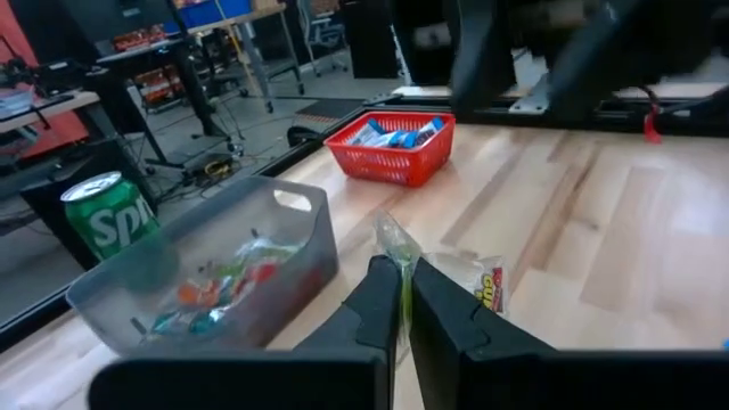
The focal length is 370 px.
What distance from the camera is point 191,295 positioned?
0.336m

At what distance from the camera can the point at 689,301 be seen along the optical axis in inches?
9.98

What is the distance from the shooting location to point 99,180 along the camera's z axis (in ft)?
1.210

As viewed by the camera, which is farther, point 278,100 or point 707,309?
point 278,100

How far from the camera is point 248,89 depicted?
16.138ft

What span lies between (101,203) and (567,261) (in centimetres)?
42.5

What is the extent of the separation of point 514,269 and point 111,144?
262.8 cm

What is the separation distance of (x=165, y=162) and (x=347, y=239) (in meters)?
3.452

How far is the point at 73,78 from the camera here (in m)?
2.650

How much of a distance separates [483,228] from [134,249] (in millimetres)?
330

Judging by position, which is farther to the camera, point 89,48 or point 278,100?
point 278,100

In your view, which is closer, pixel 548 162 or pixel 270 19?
pixel 548 162

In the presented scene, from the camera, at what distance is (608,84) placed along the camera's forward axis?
13.0cm

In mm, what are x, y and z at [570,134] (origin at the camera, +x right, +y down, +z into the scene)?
(268, -98, 487)

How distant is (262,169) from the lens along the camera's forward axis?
58.3 centimetres

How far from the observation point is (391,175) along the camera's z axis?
47.4 centimetres

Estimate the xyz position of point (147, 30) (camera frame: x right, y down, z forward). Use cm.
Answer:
(-171.3, -138.7, 284.0)

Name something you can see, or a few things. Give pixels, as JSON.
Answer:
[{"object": "packet", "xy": [476, 283]}]
